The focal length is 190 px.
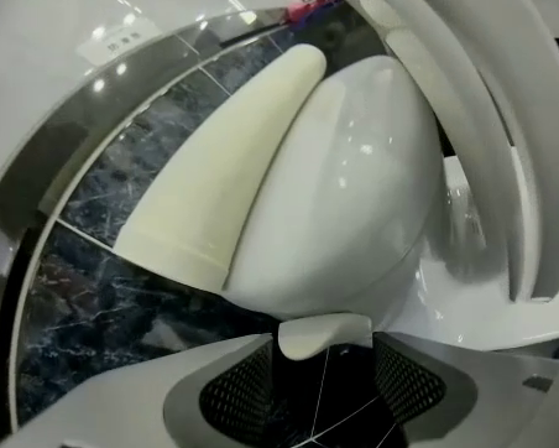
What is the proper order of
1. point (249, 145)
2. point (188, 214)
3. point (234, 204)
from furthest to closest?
point (249, 145) > point (234, 204) > point (188, 214)

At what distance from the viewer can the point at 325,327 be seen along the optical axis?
106 millimetres

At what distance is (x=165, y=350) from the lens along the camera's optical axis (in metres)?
0.142

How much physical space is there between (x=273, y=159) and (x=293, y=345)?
159mm

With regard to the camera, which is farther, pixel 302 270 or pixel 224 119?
pixel 224 119

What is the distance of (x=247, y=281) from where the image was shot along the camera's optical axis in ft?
0.421

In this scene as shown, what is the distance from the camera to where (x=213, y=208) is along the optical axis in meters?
0.131

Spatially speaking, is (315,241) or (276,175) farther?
(276,175)

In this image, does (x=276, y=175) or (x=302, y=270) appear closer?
(x=302, y=270)

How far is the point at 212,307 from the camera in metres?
0.181

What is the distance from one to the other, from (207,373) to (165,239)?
80 millimetres

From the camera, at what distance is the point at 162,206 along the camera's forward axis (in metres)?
0.119

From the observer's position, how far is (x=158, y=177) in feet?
0.444

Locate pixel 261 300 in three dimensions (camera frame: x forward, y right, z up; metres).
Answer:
(0.130, -0.014, -0.054)

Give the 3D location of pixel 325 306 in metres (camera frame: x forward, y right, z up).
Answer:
(0.112, 0.029, -0.054)

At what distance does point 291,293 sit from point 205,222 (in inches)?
2.86

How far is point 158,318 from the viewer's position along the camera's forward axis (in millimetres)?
147

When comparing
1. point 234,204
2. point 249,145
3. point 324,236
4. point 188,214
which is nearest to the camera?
point 324,236

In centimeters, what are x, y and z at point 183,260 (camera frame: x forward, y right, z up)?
(10.8, -5.8, -2.1)

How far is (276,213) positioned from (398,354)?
0.110m

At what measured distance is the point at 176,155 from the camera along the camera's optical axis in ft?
0.481

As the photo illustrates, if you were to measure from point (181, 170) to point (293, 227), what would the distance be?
9.5 centimetres

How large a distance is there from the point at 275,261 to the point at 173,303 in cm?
11.5
